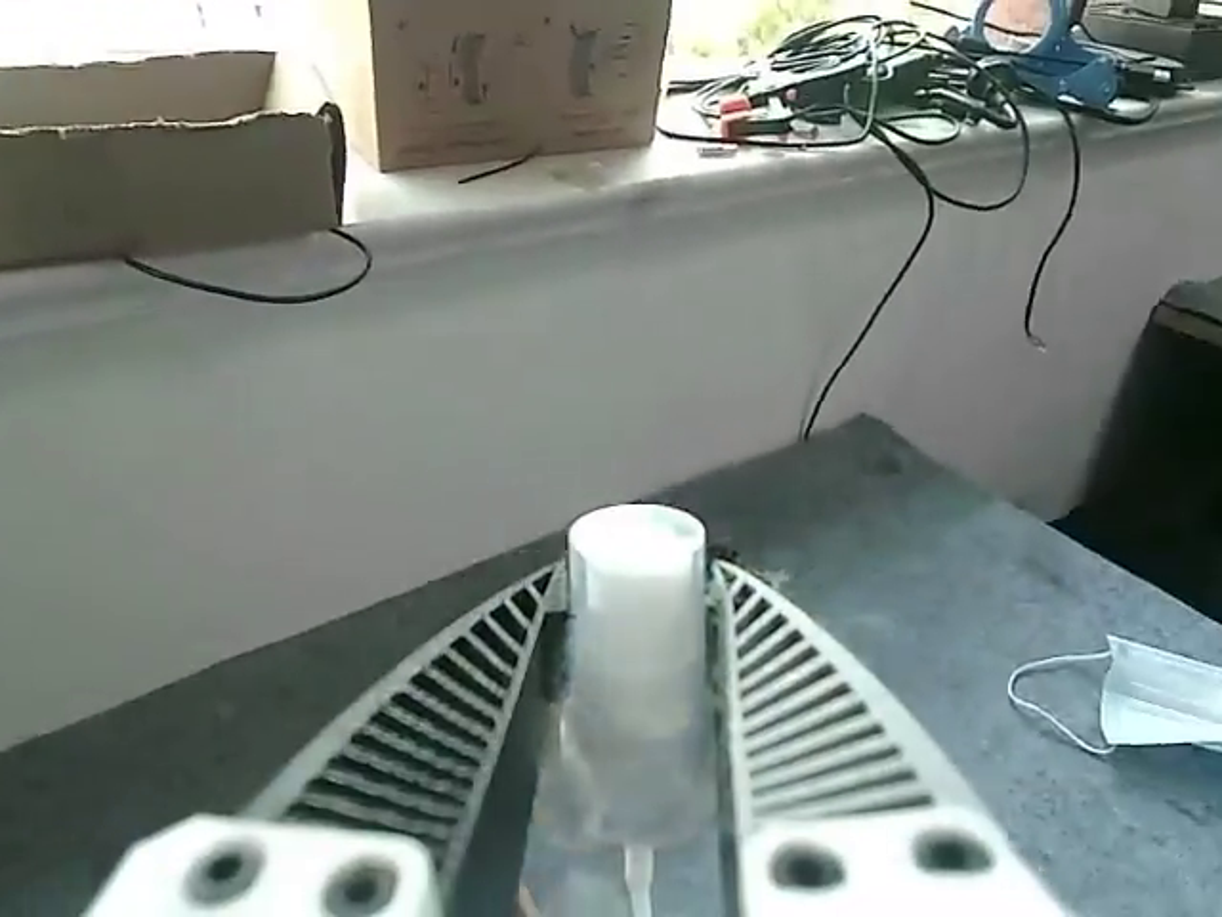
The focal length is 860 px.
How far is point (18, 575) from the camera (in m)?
0.426
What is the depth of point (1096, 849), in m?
0.448
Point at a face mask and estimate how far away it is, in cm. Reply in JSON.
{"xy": [1159, 698], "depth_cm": 51.8}
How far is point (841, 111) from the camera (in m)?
0.612
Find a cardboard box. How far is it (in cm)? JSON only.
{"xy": [188, 151], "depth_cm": 32.9}
